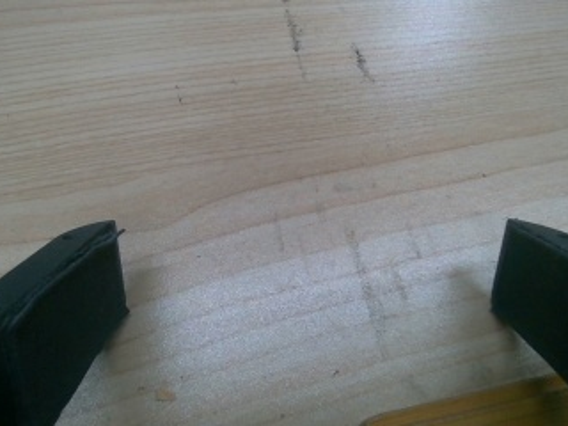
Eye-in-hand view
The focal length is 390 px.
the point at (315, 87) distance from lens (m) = 0.132
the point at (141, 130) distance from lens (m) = 0.122
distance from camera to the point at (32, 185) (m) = 0.112
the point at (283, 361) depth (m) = 0.093
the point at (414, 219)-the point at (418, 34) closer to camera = point at (414, 219)
